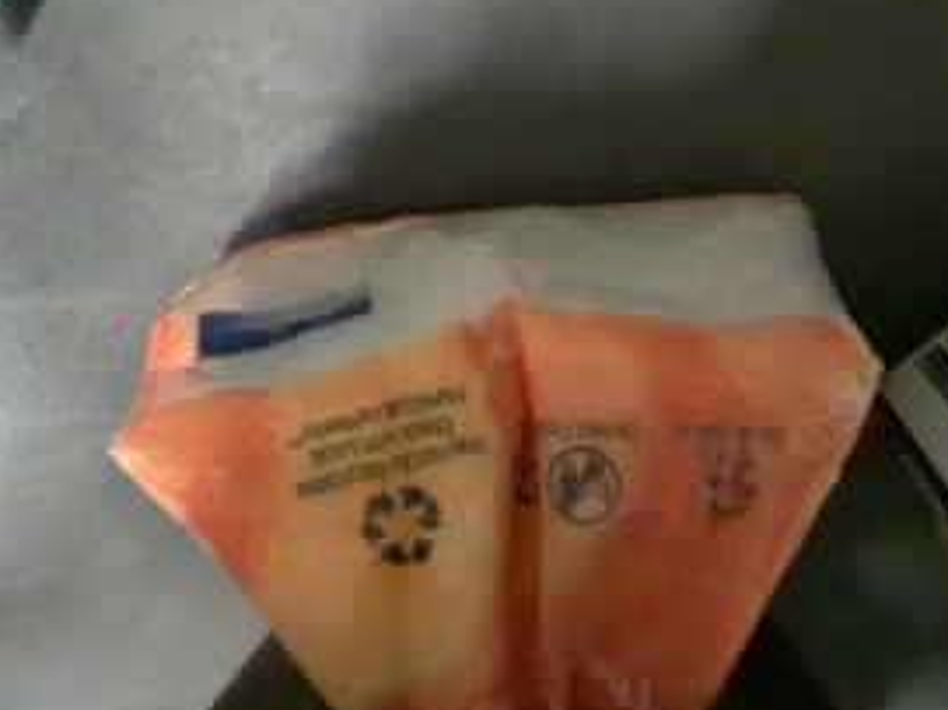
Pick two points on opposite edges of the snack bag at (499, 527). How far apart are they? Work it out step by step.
Real size ≈ 3.8 cm
Opposite edges: (196, 537), (808, 517)
Size in pixels = √((808 − 196)² + (537 − 517)²) = 612 px
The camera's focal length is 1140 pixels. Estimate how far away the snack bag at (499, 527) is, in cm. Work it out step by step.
Distance from the camera = focal length × real size ÷ size in pixels = 1140 × 3.8 ÷ 612 = 7.1 cm
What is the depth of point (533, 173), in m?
0.092
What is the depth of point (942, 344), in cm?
9.1
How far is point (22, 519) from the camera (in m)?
0.102
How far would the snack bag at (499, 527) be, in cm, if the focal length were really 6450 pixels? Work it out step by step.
Distance from the camera = focal length × real size ÷ size in pixels = 6450 × 3.8 ÷ 612 = 40.0 cm
